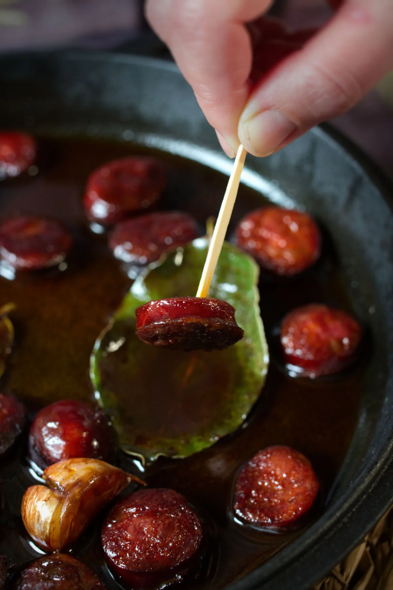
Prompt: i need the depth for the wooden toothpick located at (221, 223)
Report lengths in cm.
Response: 22.7 centimetres

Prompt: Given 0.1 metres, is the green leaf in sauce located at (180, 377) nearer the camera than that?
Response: no

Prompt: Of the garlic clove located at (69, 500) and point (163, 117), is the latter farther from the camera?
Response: yes

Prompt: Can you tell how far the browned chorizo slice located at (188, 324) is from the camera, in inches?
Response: 8.1 inches

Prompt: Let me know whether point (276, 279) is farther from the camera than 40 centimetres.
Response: no

